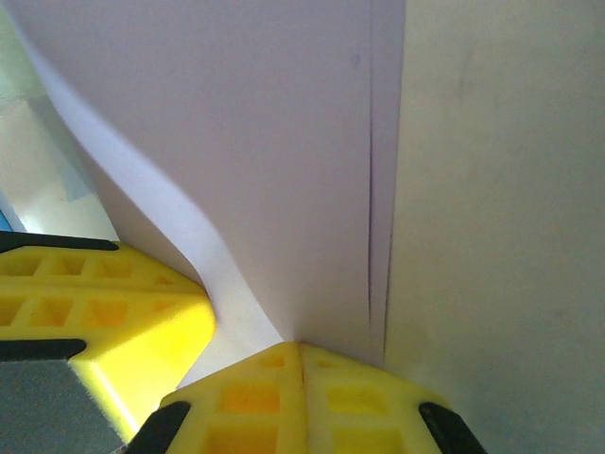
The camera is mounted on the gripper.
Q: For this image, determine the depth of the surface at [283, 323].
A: It's roughly 3.6 inches from the lens.
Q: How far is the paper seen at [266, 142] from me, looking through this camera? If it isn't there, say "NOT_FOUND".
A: Approximately 2.6 inches.
